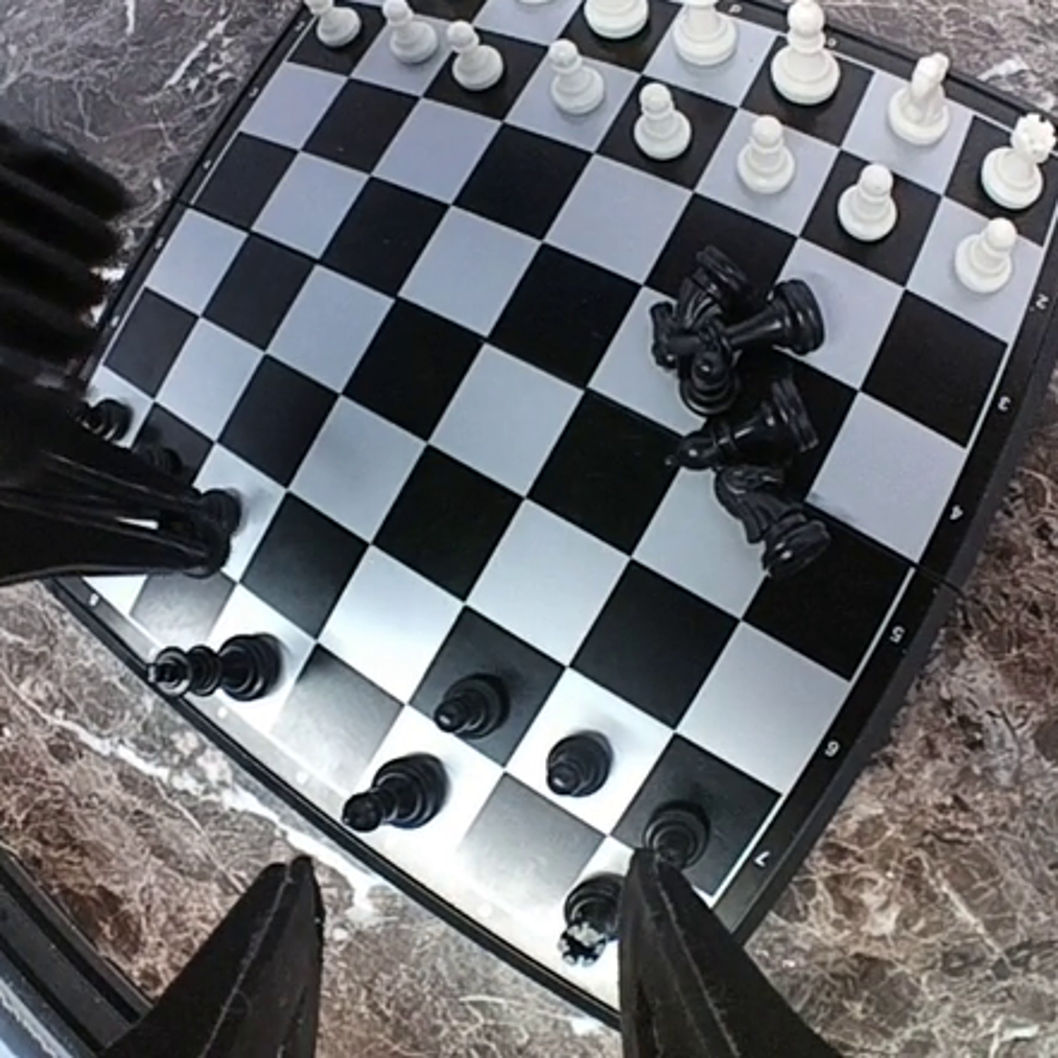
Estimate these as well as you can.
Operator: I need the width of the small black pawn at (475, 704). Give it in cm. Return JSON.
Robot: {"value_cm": 1.6}
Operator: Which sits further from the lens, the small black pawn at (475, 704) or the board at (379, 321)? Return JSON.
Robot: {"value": "board"}
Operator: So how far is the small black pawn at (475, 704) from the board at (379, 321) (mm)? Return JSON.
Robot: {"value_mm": 111}
